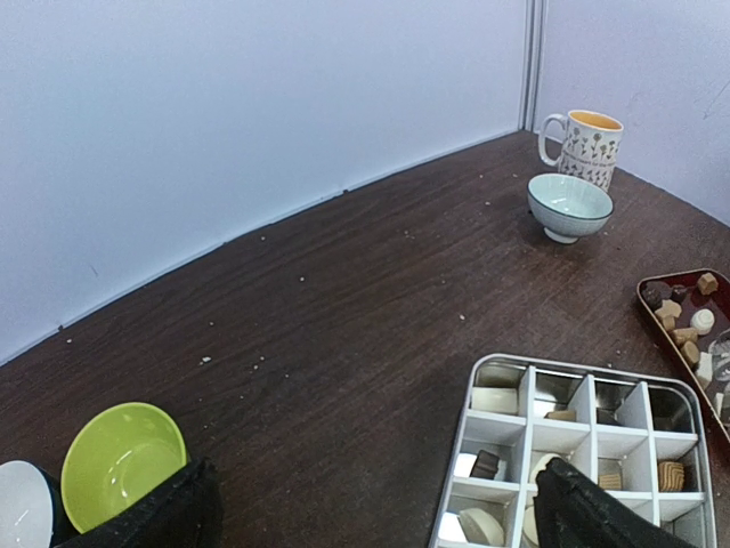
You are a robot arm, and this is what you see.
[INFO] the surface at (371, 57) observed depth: 50.3 centimetres.
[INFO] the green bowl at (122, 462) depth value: 24.4 centimetres.
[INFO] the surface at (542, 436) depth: 22.8 centimetres.
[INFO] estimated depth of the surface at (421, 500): 23.8 centimetres.
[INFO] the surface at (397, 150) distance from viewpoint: 62.1 centimetres.
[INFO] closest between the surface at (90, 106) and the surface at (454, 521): The surface at (454, 521).
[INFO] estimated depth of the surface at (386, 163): 62.2 centimetres.
